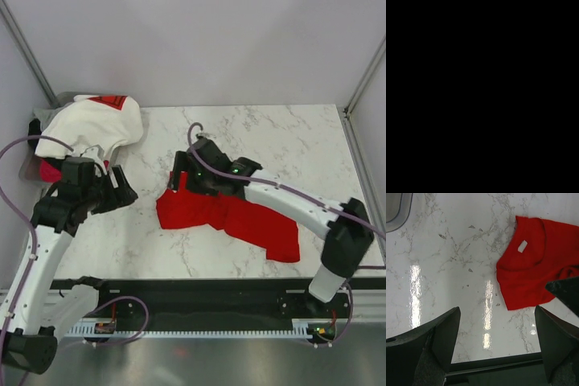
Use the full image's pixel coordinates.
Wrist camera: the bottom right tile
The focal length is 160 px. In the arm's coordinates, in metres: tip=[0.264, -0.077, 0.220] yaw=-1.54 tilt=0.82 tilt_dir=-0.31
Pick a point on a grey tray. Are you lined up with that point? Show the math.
Grey tray: at (391, 213)
Going straight down, the gripper lands at: (465, 288)
Error right in the picture ≈ -0.128 m
Error up in the picture ≈ 0.143 m
Picture right, in the arm's axes = (cos(yaw), sin(yaw)) = (cos(-1.54), sin(-1.54)) = (0.031, -1.000)
Picture up, in the arm's axes = (-sin(yaw), cos(yaw)) = (1.000, 0.031)
Move = error right × picture right + error up × picture up = -0.128 × (0.031, -1.000) + 0.143 × (1.000, 0.031) = (0.139, 0.132) m
New position = tip + move = (0.264, -0.077) + (0.139, 0.132) = (0.403, 0.055) m
Length of the move = √(0.139² + 0.132²) = 0.192 m
Lined up (within 0.02 m)? 0.192 ≥ 0.02, so no
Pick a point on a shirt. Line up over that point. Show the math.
Shirt: at (548, 269)
Going straight down, the gripper lands at: (465, 288)
Error right in the picture ≈ 0.206 m
Error up in the picture ≈ 0.041 m
Picture right, in the arm's axes = (cos(yaw), sin(yaw)) = (cos(-1.54), sin(-1.54)) = (0.031, -1.000)
Picture up, in the arm's axes = (-sin(yaw), cos(yaw)) = (1.000, 0.031)
Move = error right × picture right + error up × picture up = 0.206 × (0.031, -1.000) + 0.041 × (1.000, 0.031) = (0.047, -0.205) m
New position = tip + move = (0.264, -0.077) + (0.047, -0.205) = (0.311, -0.282) m
Length of the move = √(0.047² + (-0.205)²) = 0.210 m
Lined up to begin with (within 0.02 m)? 0.210 ≥ 0.02, so no
